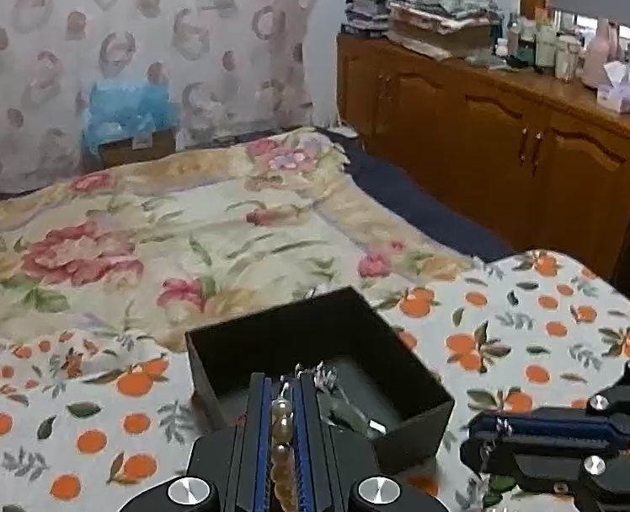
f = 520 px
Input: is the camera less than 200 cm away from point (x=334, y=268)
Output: Yes.
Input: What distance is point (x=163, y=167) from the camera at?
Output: About 138 cm.
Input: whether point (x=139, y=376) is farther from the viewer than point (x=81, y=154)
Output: No.
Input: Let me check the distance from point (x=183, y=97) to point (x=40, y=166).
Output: About 66 cm.
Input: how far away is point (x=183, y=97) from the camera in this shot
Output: About 204 cm.
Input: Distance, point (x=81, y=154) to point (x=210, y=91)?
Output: About 60 cm.
